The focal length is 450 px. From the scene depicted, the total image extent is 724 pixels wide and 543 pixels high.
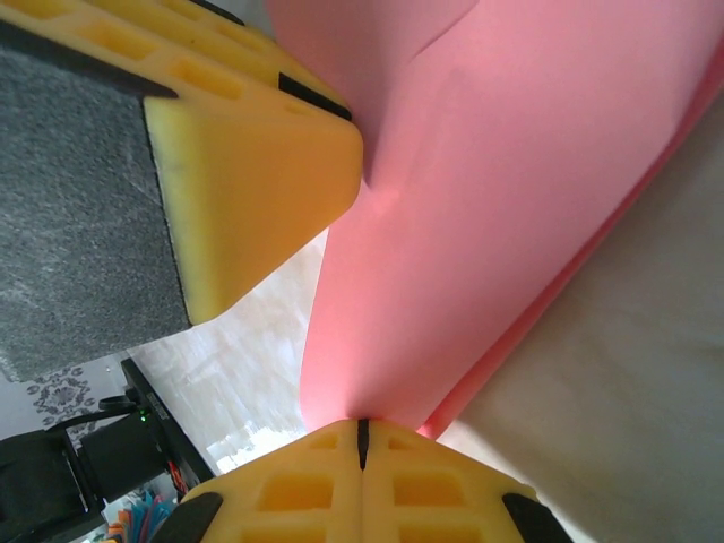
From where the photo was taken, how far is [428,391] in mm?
98

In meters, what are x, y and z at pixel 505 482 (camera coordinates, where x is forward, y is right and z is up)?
(0.066, 0.021, -0.031)

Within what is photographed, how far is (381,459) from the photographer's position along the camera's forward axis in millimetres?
73

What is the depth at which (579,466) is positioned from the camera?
77mm

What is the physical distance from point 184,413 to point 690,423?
342mm

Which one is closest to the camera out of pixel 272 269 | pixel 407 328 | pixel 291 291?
pixel 272 269

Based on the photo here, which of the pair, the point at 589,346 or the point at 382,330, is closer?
the point at 589,346

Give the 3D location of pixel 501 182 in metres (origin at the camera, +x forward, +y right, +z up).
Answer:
(0.069, 0.022, 0.015)

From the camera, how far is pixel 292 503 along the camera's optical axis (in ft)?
0.234

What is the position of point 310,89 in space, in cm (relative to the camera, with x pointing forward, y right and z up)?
(8.5, -1.0, 3.6)

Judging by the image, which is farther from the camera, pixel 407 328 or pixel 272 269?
pixel 407 328

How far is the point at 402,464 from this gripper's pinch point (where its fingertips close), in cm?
2.3

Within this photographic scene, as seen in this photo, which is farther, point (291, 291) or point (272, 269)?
point (291, 291)

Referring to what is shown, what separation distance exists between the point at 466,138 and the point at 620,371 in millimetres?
43

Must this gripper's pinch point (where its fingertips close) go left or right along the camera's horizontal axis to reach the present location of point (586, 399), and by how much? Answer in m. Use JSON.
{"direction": "right", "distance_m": 0.036}

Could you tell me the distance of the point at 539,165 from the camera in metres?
0.063

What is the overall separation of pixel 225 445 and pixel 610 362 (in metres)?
0.256

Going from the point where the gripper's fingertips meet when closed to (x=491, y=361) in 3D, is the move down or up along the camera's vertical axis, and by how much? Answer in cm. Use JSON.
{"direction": "up", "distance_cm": 1.9}

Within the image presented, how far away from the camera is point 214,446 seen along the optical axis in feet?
0.972

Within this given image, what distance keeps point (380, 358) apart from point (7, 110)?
81 millimetres

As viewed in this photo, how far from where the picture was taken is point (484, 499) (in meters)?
0.061

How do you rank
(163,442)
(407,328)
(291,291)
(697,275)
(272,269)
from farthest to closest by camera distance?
1. (163,442)
2. (291,291)
3. (407,328)
4. (272,269)
5. (697,275)

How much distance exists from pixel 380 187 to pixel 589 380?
0.051 metres

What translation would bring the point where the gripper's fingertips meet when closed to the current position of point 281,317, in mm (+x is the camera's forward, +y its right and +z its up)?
(55, -28, 22)

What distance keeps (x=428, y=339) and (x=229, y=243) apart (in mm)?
47

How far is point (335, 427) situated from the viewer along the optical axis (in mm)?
85

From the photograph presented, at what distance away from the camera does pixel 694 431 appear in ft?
0.198
